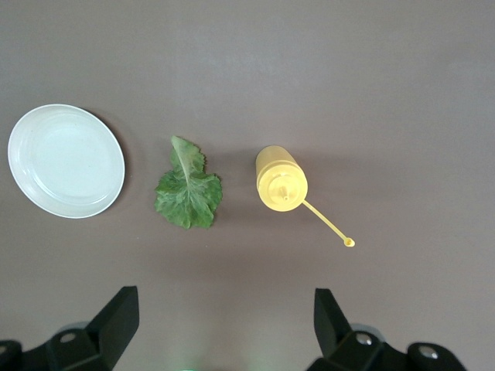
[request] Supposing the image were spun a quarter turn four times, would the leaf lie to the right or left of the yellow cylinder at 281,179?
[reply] left
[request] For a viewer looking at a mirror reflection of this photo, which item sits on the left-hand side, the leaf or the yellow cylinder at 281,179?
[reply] the yellow cylinder
